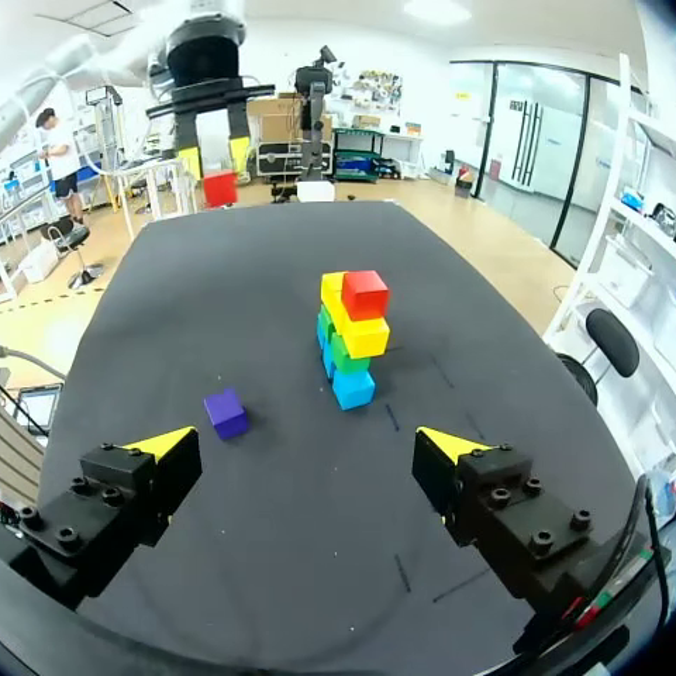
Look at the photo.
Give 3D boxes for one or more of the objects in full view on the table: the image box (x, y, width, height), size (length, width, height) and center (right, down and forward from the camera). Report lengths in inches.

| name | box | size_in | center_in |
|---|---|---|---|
| purple cube | [204, 389, 45, 50] | [1.3, 1.2, 1.2] | [-3.9, 2.9, 9.8] |

